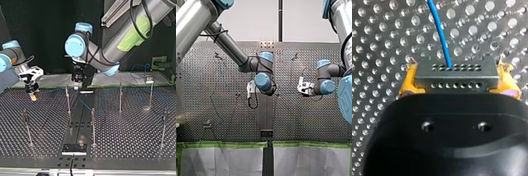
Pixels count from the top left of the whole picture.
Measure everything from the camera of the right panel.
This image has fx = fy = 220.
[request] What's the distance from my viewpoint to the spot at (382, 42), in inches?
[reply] 10.3
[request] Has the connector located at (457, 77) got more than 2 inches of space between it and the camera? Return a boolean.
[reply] true
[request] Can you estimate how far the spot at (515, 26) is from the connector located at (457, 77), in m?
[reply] 0.129
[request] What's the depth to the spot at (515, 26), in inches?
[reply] 8.6
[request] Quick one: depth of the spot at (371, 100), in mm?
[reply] 305
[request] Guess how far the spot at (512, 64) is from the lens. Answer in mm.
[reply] 235
